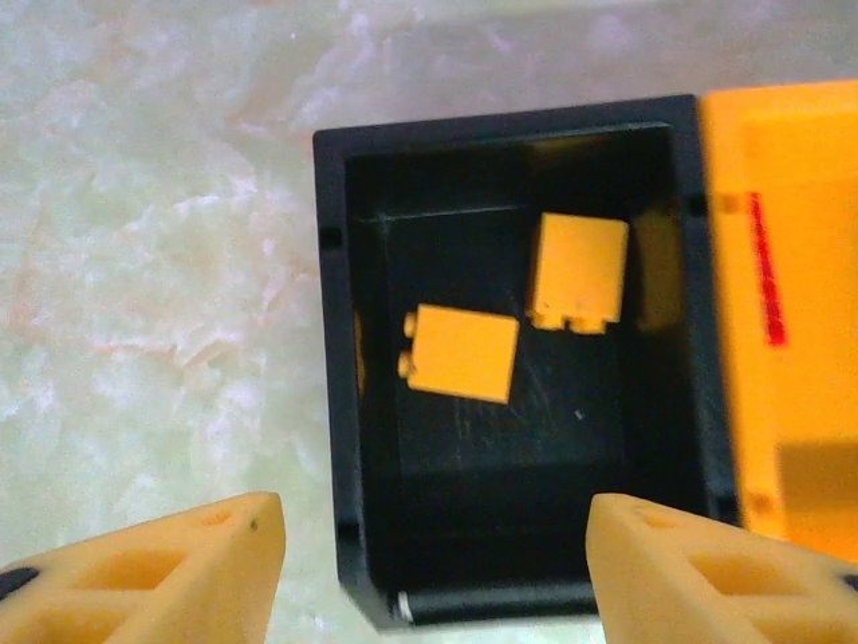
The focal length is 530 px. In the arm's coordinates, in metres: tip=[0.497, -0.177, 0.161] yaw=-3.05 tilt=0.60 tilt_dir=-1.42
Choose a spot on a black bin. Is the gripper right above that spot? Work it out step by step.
Black bin: at (463, 495)
Spot straight below the gripper: (449, 416)
Gap right in the image ≈ 0.007 m
Gap up in the image ≈ -0.034 m
Image right, in the arm's axes = (cos(yaw), sin(yaw)) = (cos(-3.05), sin(-3.05)) = (-0.996, -0.091)
Image up, in the arm's axes = (-sin(yaw), cos(yaw)) = (0.091, -0.996)
Move = gap right × image right + gap up × image up = 0.007 × (-0.996, -0.091) + (-0.034) × (0.091, -0.996) = (-0.010, 0.033) m
New position = tip + move = (0.497, -0.177) + (-0.010, 0.033) = (0.487, -0.144) m
Length of the move = √((-0.010)² + 0.033²) = 0.034 m
Lined up (within 0.02 m)? 0.034 ≥ 0.02, so no
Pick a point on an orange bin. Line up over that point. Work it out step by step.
Orange bin: at (782, 144)
Spot straight below the gripper: (449, 416)
Gap right in the image ≈ 0.115 m
Gap up in the image ≈ 0.099 m
Image right, in the arm's axes = (cos(yaw), sin(yaw)) = (cos(-3.05), sin(-3.05)) = (-0.996, -0.091)
Image up, in the arm's axes = (-sin(yaw), cos(yaw)) = (0.091, -0.996)
Move = gap right × image right + gap up × image up = 0.115 × (-0.996, -0.091) + 0.099 × (0.091, -0.996) = (-0.106, -0.109) m
New position = tip + move = (0.497, -0.177) + (-0.106, -0.109) = (0.391, -0.286) m
Length of the move = √((-0.106)² + (-0.109)²) = 0.152 m
Already lined up (within 0.02 m)? 0.152 ≥ 0.02, so no
